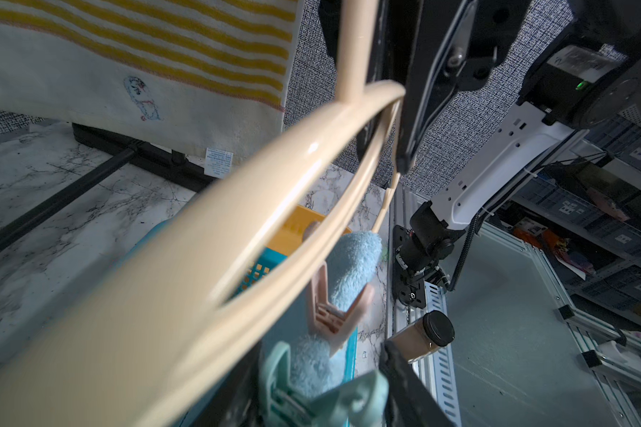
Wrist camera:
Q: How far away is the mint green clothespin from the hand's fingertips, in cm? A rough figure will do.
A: 3 cm
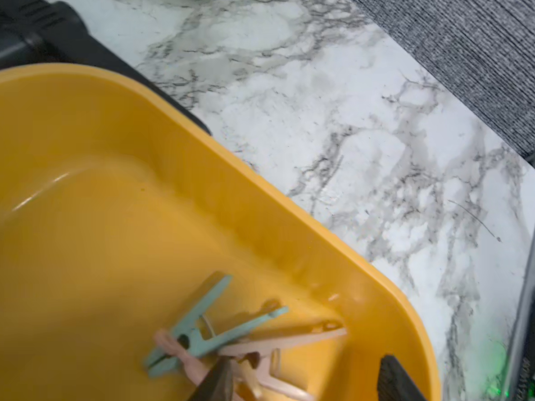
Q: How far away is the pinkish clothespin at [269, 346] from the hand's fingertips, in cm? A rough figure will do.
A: 8 cm
